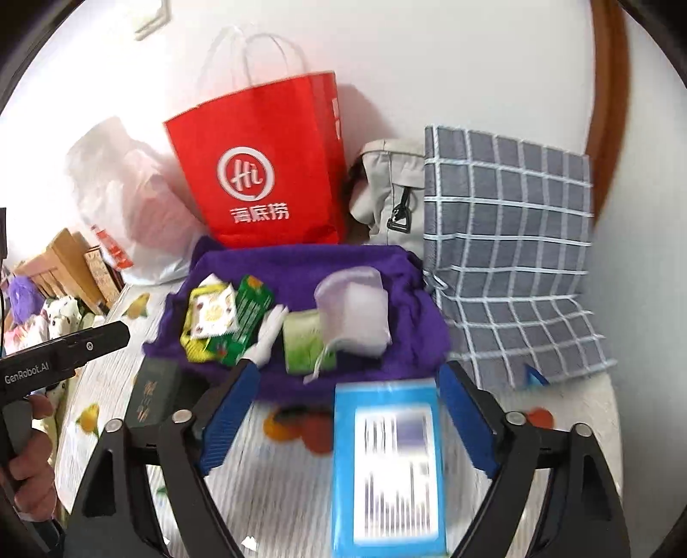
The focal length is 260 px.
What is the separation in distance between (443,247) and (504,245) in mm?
84

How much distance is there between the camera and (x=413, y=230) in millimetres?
342

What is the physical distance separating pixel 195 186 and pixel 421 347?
387 mm

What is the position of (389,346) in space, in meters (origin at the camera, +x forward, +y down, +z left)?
(0.277, 0.058, -0.043)

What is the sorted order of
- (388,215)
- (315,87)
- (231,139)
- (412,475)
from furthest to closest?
(388,215), (231,139), (315,87), (412,475)

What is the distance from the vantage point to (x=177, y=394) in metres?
0.224

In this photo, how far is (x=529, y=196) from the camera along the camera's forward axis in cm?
25.4

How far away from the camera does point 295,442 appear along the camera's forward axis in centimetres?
24.0

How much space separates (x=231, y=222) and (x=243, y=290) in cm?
13.1

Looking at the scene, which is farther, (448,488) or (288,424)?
(288,424)

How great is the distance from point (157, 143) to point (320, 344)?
512mm

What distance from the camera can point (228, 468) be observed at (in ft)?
0.719

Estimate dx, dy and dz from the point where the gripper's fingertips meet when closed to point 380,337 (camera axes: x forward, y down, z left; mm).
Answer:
(144, 11, -31)

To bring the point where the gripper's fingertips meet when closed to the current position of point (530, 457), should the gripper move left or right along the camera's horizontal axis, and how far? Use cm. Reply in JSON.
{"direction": "right", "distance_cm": 4.9}

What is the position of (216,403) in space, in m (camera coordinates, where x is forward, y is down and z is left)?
(0.077, 0.038, 0.046)

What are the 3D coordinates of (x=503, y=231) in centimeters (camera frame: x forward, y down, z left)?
(27.2, -7.3, -18.5)

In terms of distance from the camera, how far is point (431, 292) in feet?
1.016

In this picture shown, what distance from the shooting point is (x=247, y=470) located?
0.218 meters

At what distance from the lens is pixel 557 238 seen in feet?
0.886

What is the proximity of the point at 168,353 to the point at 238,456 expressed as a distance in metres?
0.166

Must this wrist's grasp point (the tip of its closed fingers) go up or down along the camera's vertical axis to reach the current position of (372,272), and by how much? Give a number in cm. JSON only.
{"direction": "up", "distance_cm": 6.0}

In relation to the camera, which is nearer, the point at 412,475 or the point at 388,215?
the point at 412,475

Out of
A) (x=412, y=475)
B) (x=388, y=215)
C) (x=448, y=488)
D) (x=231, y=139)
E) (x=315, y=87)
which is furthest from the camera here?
(x=388, y=215)

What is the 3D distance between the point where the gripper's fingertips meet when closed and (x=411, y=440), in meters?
0.108

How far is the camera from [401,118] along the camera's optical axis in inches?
13.68

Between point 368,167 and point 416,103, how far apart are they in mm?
153

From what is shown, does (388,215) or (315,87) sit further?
(388,215)
